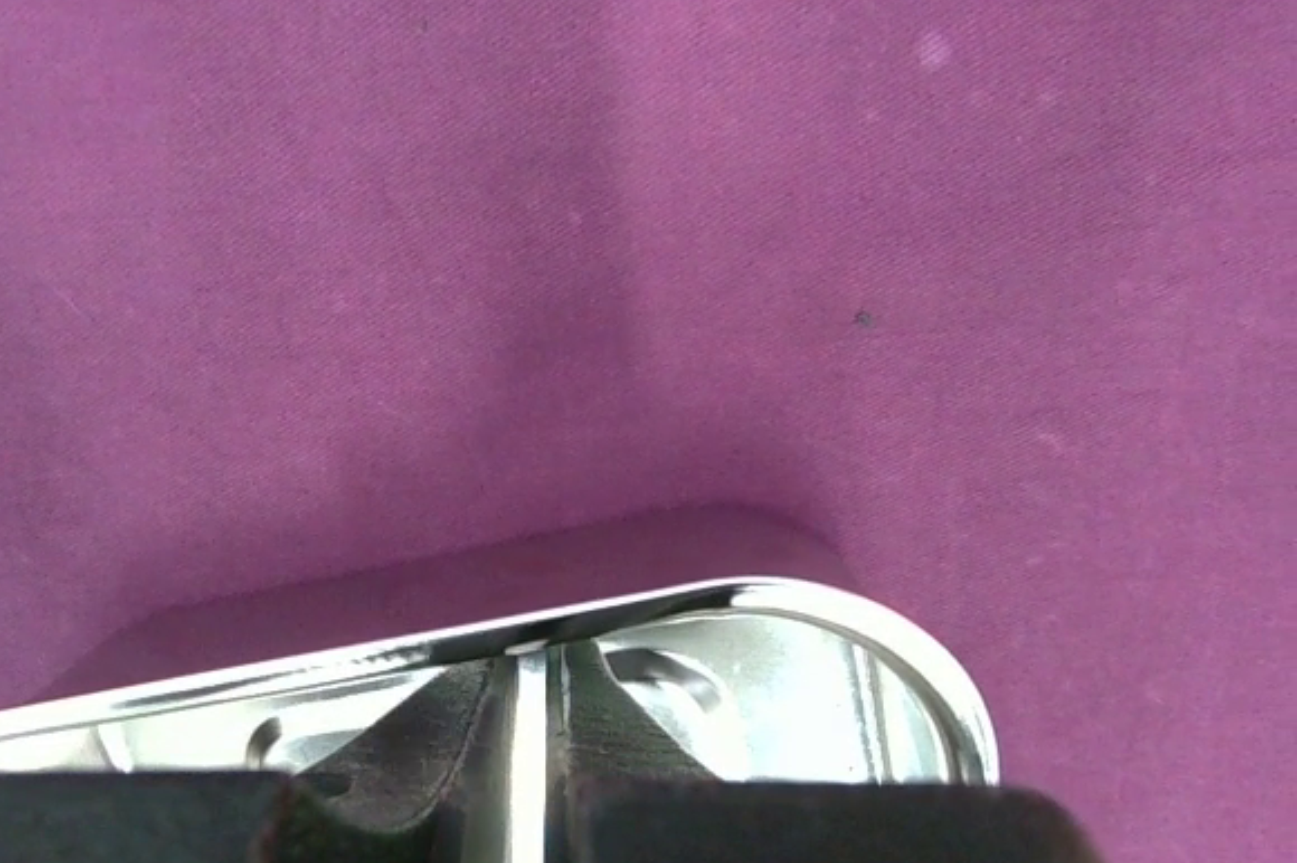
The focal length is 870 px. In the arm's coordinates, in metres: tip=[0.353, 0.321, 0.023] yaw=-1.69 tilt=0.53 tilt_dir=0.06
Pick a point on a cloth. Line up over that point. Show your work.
Cloth: pixel (264, 285)
Where the gripper would land: (538, 625)
Offset right in the image ≈ -0.041 m
Offset up in the image ≈ 0.057 m
Image right, in the arm's axes = (cos(yaw), sin(yaw)) = (cos(-1.69), sin(-1.69)) = (-0.119, -0.993)
Image up, in the arm's axes = (-sin(yaw), cos(yaw)) = (0.993, -0.119)
Move = offset right × image right + offset up × image up = -0.041 × (-0.119, -0.993) + 0.057 × (0.993, -0.119) = (0.061, 0.034) m
Goal = tip + move = (0.353, 0.321) + (0.061, 0.034) = (0.414, 0.355) m
Distance to move = √(0.061² + 0.034²) = 0.070 m
Already lined up (within 0.02 m)? 0.070 ≥ 0.02, so no
